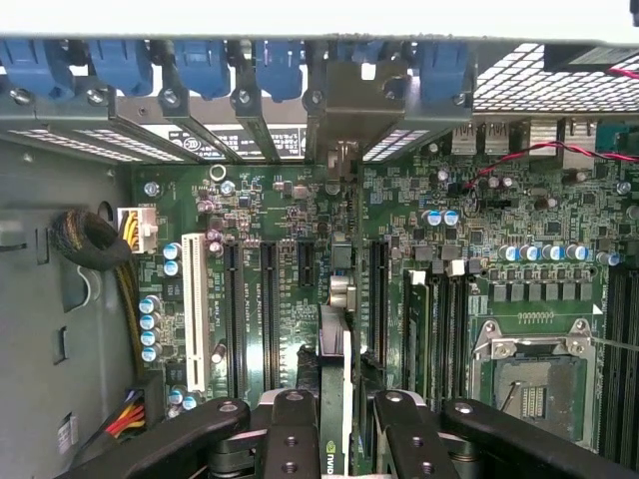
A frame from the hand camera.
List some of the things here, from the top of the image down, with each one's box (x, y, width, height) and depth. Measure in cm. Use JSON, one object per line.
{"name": "blue plastic clip", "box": [0, 39, 75, 63], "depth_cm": 9.4}
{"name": "blue plastic clip", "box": [88, 40, 65, 56], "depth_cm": 9.5}
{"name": "blue plastic clip", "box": [174, 40, 57, 60], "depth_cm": 9.5}
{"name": "blue plastic clip", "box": [255, 41, 48, 62], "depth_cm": 9.8}
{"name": "blue plastic clip", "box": [417, 42, 51, 61], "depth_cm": 9.8}
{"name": "green motherboard", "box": [134, 154, 505, 296], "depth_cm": 22.4}
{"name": "white power connector", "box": [118, 208, 40, 45], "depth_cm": 19.8}
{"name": "black cable bundle", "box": [52, 210, 92, 167], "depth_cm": 15.7}
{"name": "white PCI slot", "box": [182, 234, 29, 158], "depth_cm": 21.0}
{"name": "black expansion slot", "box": [368, 240, 21, 127], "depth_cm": 22.1}
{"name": "black expansion slot", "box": [298, 240, 18, 47], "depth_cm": 21.6}
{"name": "black expansion slot", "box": [261, 241, 19, 149], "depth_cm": 21.4}
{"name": "black expansion slot", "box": [224, 242, 23, 156], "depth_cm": 21.3}
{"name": "black expansion slot", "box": [599, 266, 40, 205], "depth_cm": 23.8}
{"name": "silver capacitor", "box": [139, 295, 22, 19], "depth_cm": 21.4}
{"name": "silver capacitor", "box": [140, 328, 21, 18], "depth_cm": 21.5}
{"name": "silver capacitor", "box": [142, 343, 20, 19], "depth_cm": 21.6}

